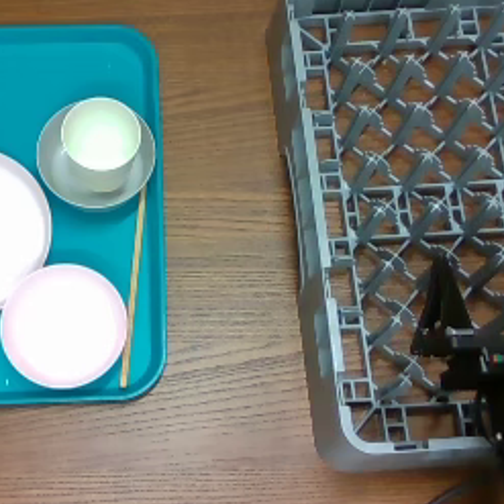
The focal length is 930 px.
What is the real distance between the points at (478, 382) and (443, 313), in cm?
6.6
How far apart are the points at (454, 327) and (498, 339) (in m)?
0.03
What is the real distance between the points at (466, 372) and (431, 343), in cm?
3.2
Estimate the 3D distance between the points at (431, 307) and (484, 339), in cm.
6.2
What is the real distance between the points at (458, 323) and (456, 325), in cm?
0.3
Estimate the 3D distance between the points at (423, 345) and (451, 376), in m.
0.03
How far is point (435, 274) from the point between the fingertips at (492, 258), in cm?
5.3
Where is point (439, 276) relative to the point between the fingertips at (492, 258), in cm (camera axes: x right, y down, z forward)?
-5.0, 1.3, -2.2
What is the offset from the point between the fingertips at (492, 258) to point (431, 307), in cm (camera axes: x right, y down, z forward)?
-5.3, 3.8, -1.1
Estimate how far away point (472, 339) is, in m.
0.68
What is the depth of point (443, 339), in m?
0.68
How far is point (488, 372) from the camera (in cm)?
68.4
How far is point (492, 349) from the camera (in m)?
0.68
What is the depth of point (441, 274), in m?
0.72
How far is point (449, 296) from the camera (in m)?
0.71
